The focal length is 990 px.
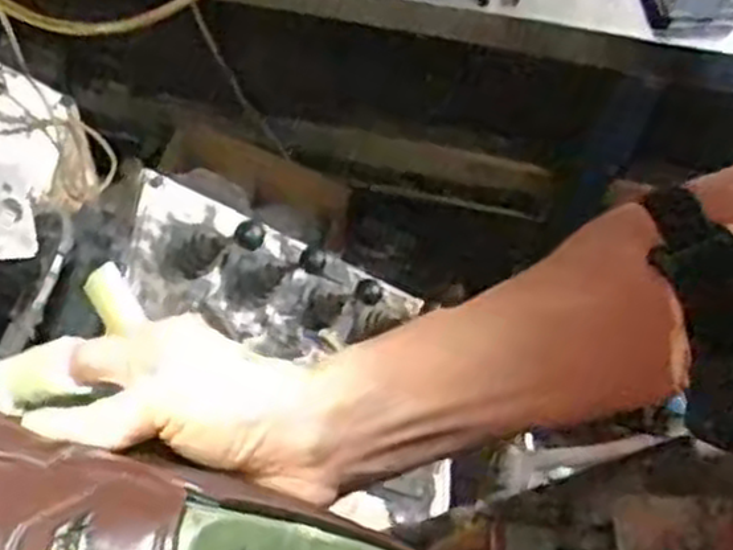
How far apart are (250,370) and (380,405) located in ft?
0.187

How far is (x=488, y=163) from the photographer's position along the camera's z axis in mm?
1482

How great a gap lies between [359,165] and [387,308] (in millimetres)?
772

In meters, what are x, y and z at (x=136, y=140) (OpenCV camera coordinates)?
(-0.361, -0.212, 1.531)

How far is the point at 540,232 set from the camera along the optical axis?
165.8cm

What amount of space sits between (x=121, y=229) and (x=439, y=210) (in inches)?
37.17

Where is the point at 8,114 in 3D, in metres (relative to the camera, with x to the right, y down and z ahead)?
(-0.370, -0.166, 1.001)

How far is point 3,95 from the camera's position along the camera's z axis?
100.0 cm

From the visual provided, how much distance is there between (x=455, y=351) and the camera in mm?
430

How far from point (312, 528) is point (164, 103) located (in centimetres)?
122.4

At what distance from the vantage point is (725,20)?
0.891m

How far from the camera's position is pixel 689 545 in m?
0.483

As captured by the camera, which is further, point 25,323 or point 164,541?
point 25,323

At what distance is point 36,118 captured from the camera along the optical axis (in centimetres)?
102.2

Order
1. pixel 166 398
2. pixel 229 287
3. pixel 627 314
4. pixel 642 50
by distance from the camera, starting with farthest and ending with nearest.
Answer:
pixel 642 50 > pixel 229 287 > pixel 627 314 > pixel 166 398

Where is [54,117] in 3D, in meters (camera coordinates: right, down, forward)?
(-0.334, -0.169, 1.038)

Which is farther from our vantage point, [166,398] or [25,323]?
[25,323]

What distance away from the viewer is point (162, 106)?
150.2 centimetres

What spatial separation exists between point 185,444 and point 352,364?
3.03 inches

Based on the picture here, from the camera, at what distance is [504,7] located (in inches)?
35.65

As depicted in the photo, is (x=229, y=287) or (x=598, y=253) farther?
(x=229, y=287)

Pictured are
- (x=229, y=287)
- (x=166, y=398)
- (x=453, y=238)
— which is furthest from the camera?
(x=453, y=238)

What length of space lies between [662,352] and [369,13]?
57.9 cm
